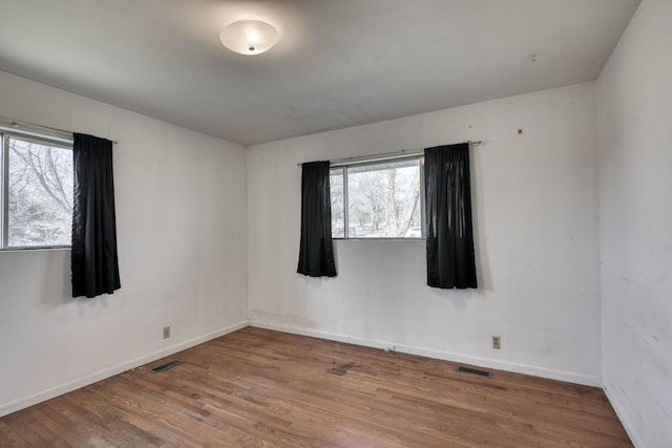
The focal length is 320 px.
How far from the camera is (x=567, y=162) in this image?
8.95 ft

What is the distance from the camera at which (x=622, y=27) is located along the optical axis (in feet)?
6.36

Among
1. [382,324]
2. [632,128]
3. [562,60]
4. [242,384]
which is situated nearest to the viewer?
[632,128]

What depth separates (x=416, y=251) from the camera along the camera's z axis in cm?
336

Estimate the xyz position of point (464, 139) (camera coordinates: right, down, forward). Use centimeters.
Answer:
(126, -84, 314)

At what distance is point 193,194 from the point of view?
12.5 ft

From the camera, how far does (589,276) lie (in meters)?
2.65

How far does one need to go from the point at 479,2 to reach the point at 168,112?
288 cm

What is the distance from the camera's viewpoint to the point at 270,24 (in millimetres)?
1812

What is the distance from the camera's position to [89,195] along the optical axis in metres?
2.74

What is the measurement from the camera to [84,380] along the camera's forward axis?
9.00 feet

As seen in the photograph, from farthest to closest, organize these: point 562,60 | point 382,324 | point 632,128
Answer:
point 382,324
point 562,60
point 632,128

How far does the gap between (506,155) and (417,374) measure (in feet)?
7.12

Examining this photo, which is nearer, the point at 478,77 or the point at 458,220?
the point at 478,77

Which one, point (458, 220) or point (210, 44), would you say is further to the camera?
point (458, 220)

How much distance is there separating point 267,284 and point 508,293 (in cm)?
291

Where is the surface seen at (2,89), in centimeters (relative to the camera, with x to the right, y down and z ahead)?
(-246, -99, 235)

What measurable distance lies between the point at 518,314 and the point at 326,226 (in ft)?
7.06

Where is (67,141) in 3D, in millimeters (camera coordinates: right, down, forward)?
(-2273, -703, 2707)

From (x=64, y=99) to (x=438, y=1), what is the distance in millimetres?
2994

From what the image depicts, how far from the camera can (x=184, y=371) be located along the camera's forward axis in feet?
9.93

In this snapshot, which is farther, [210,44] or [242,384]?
[242,384]

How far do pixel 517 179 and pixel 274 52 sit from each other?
2.33m
